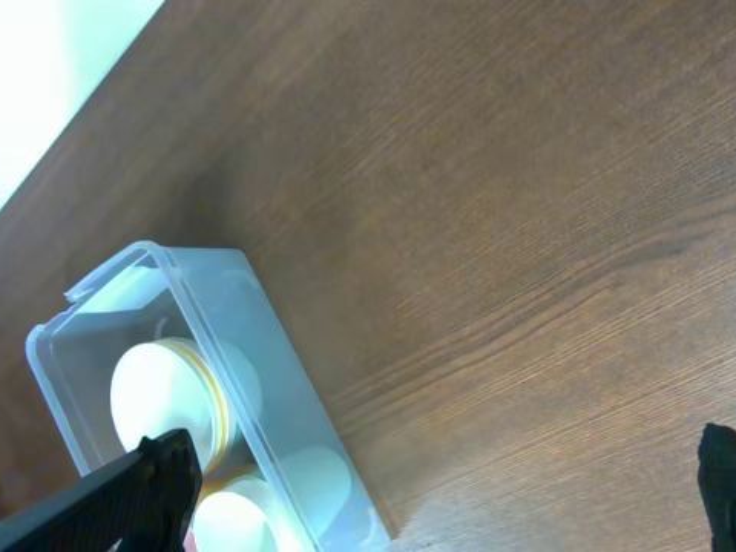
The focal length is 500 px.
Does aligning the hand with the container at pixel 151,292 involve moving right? no
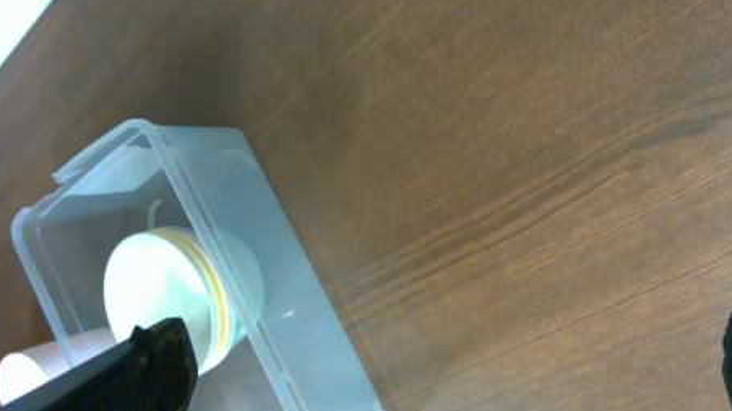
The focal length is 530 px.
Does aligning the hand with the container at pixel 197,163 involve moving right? no
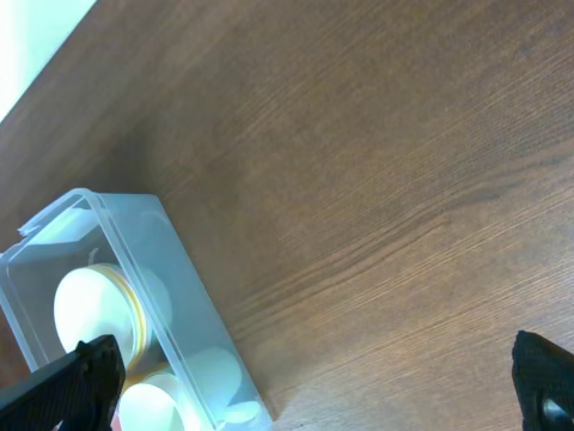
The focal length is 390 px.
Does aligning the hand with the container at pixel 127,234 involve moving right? no
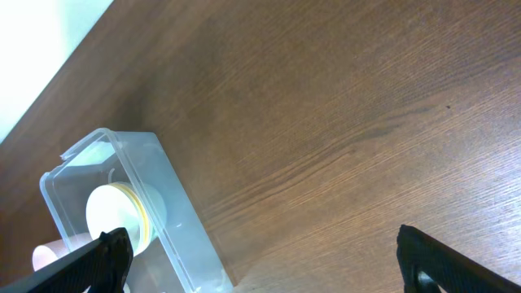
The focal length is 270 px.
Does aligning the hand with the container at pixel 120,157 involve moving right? no
